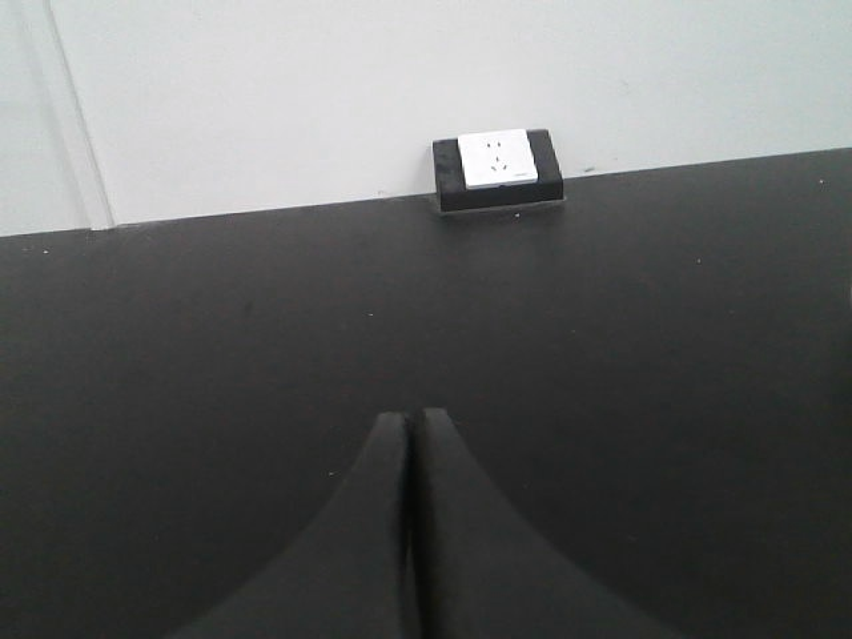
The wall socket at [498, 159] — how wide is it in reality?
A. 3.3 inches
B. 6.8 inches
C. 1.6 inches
A
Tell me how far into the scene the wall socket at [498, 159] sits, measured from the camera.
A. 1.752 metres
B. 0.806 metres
B
